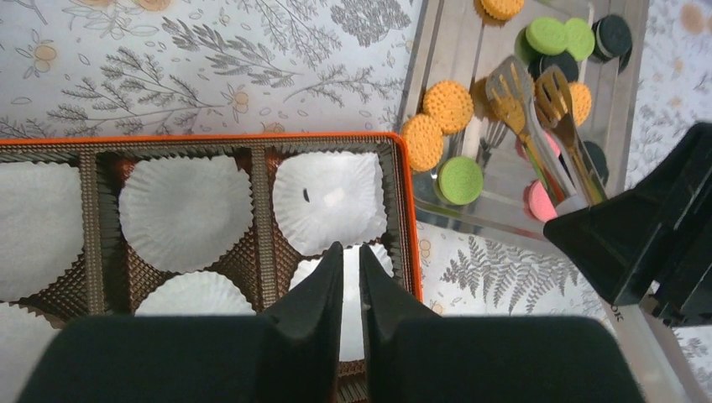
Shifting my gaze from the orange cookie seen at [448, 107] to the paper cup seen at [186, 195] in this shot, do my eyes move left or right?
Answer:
left
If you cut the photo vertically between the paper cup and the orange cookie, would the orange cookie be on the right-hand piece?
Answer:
yes
